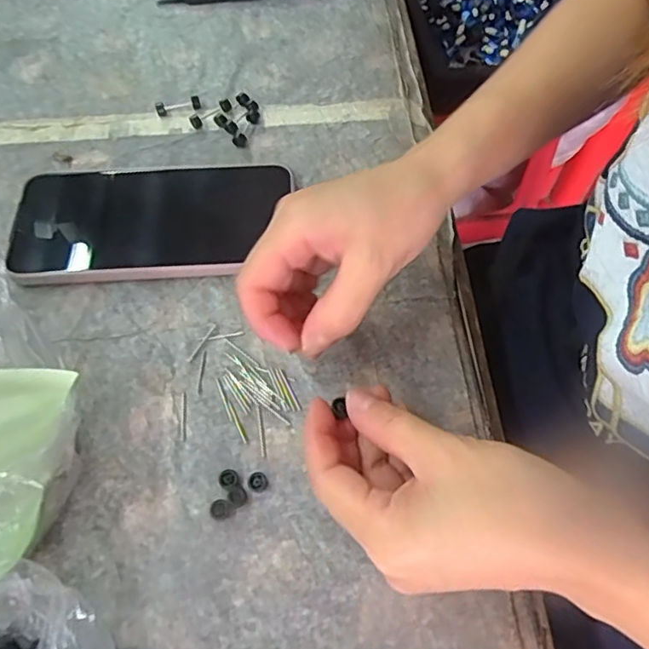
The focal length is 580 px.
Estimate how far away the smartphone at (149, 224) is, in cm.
35.2
